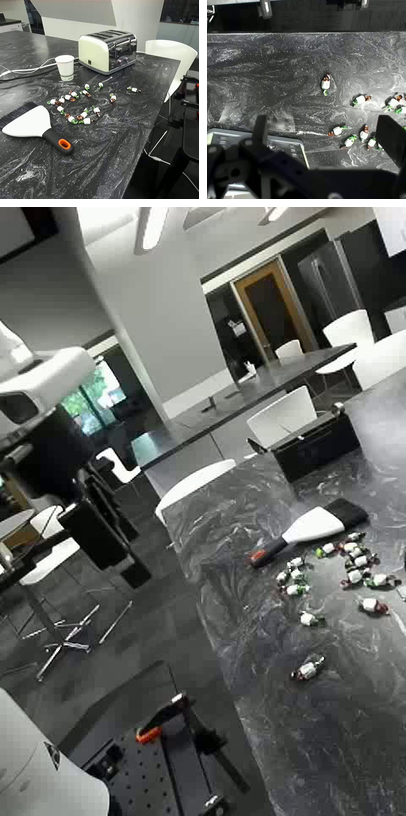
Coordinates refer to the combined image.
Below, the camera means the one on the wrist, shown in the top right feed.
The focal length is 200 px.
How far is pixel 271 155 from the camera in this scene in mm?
95

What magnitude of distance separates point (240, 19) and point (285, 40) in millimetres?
931

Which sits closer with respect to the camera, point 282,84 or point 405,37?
point 282,84

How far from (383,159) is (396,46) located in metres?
0.391

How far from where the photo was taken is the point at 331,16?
4.604 feet

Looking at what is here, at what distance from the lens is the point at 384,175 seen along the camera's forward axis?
0.097m

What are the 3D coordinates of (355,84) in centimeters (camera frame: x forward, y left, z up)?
(57.8, -13.2, 4.1)

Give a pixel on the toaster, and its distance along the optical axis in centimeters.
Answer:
(232, 136), 51.9 centimeters

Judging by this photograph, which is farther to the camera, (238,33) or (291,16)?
(291,16)

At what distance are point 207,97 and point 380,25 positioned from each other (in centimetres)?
139.3

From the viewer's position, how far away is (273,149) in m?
0.523

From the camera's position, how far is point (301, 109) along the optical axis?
56.8 cm

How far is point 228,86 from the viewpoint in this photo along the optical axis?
1.590 feet

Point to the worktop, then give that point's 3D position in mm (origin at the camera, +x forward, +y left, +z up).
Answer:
[270, 63], at (490, 89, 88)

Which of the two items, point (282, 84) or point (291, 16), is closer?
point (282, 84)

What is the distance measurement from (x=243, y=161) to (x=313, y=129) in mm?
505

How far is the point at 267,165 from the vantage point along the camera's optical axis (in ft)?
0.291

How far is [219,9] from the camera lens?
3.911ft

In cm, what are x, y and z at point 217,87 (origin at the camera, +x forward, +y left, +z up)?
(47.9, 22.1, 3.0)
